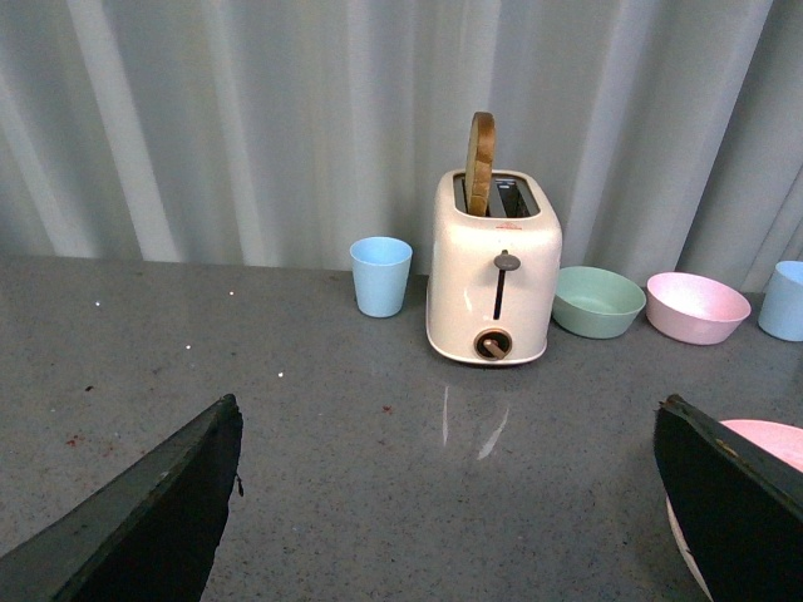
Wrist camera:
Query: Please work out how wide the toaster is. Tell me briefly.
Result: 12.7 cm
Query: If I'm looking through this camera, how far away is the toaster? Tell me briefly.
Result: About 49.5 cm from the camera.
